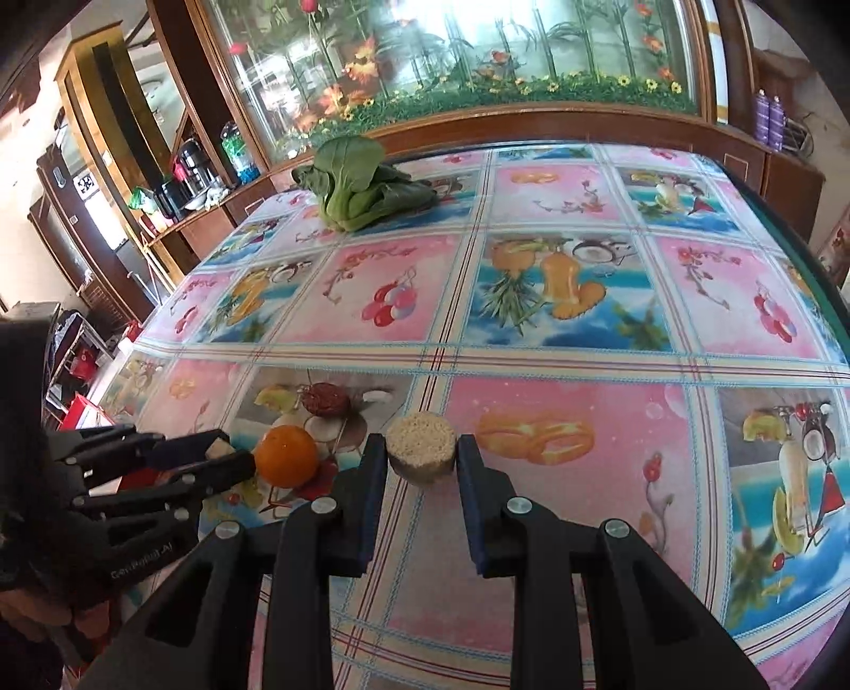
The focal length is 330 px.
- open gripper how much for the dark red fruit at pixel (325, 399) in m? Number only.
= 0.021
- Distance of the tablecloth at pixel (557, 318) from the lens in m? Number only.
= 0.176
